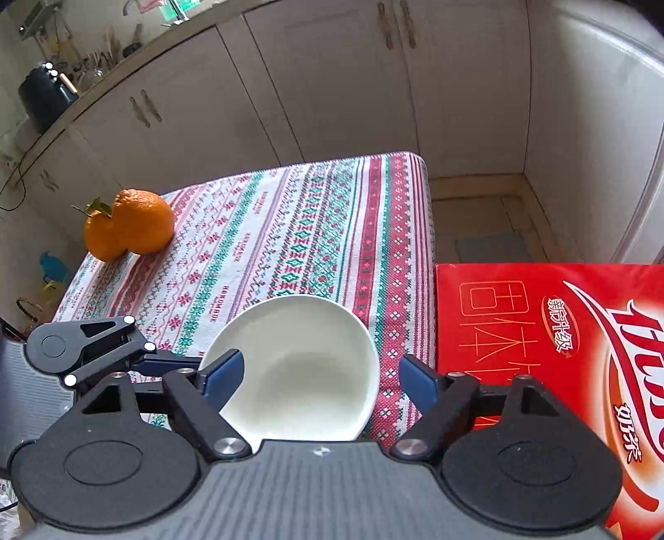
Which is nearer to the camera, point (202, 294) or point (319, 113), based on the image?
point (202, 294)

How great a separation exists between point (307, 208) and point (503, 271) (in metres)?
0.209

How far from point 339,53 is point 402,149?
366 mm

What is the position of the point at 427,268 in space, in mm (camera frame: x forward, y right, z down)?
(242, 86, -13)

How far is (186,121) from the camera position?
861 millimetres

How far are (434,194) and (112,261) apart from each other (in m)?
0.977

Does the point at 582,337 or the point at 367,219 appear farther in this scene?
the point at 367,219

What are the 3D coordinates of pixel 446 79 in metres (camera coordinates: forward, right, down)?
(0.667, 0.346, -0.570)

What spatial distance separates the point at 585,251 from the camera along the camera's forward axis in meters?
0.520

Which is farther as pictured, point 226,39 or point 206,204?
point 226,39

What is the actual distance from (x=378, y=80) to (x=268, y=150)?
429mm

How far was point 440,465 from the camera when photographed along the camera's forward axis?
4.8 cm

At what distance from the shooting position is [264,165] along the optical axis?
1.004 m

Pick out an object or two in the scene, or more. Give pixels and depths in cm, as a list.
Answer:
- red carton (552, 353): 17.4 cm
- patterned tablecloth (266, 233): 32.2 cm
- white bowl (297, 370): 18.3 cm

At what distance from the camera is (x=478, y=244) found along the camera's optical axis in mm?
864

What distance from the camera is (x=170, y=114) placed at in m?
0.834

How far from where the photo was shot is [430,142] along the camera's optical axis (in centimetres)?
85.0

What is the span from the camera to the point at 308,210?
32.6 cm
